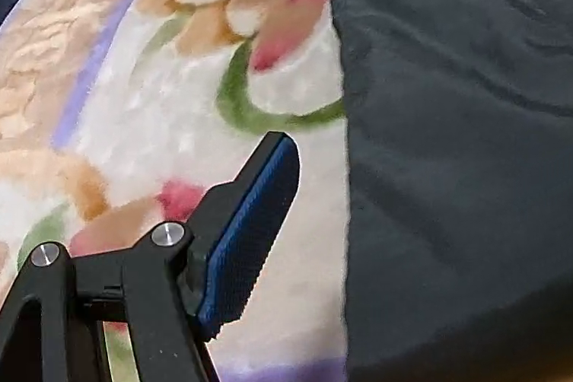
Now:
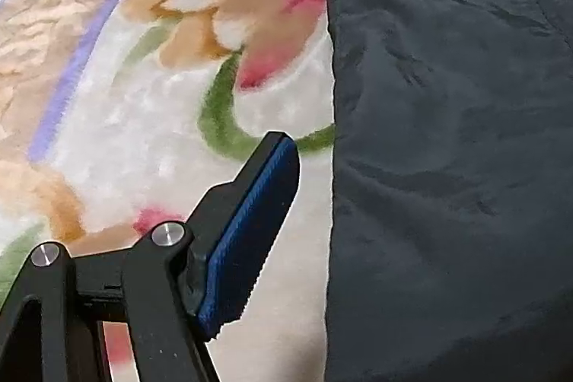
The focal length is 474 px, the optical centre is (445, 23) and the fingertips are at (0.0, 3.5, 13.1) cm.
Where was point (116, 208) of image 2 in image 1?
[140, 183]
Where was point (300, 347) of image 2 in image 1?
[316, 294]
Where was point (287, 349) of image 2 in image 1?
[304, 295]
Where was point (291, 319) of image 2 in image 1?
[309, 269]
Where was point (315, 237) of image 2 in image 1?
[329, 197]
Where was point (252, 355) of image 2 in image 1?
[268, 306]
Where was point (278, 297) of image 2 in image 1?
[296, 252]
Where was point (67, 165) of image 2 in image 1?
[90, 148]
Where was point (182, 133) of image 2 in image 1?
[201, 113]
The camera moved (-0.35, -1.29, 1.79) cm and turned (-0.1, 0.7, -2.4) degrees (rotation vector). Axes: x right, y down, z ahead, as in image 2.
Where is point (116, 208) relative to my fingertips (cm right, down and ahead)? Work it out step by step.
In image 1: (140, 183)
Lens distortion: too large to triangulate
Depth ≈ 16.2 cm
Right of the camera ≈ -14.7 cm
Down from the camera ≈ 8.3 cm
Offset = (right, down, depth) - fingertips = (-14.7, 8.3, 16.2) - (0.0, 3.5, 13.1) = (-14.7, 4.8, 3.1) cm
Between the fingers? no
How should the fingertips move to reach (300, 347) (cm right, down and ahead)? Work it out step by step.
In image 1: (316, 294)
Lens distortion: too large to triangulate
Depth ≈ 12.6 cm
Right of the camera ≈ -4.9 cm
Down from the camera ≈ 10.8 cm
Offset = (right, down, depth) - fingertips = (-4.9, 10.8, 12.6) - (0.0, 3.5, 13.1) = (-4.9, 7.3, -0.5) cm
Between the fingers? no
